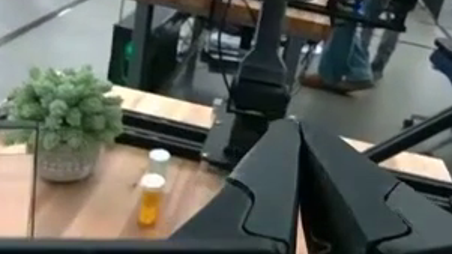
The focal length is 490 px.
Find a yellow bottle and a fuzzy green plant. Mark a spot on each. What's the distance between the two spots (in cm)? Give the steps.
Yellow bottle: pixel (153, 181), depth ≈ 58.0 cm
Fuzzy green plant: pixel (63, 101), depth ≈ 58.6 cm
Offset in the image plane ≈ 14.5 cm
Depth offset = 58.6 - 58.0 = 0.6 cm
Straight-line distance = sqrt(offset in the image plane^2 + depth offset^2) = sqrt(14.5^2 + 0.6^2) = 14.5 cm
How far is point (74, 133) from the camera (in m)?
0.59
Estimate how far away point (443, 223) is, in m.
0.06
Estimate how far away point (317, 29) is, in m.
1.59
